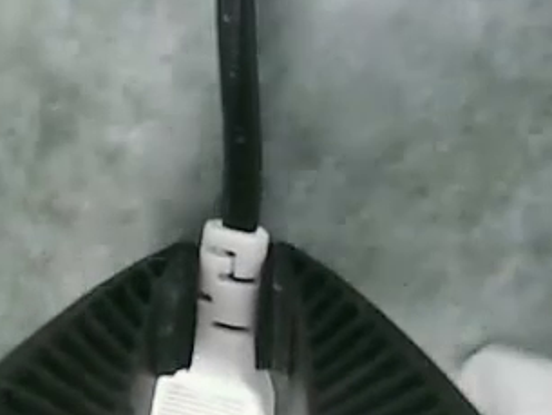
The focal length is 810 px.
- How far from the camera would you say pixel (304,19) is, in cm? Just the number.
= 9.8
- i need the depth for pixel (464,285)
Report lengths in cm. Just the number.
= 11.3
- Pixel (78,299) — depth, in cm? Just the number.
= 10.7
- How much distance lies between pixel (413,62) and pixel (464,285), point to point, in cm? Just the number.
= 3.3
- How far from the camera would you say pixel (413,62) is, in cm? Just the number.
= 10.0
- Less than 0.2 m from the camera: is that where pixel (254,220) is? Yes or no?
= yes
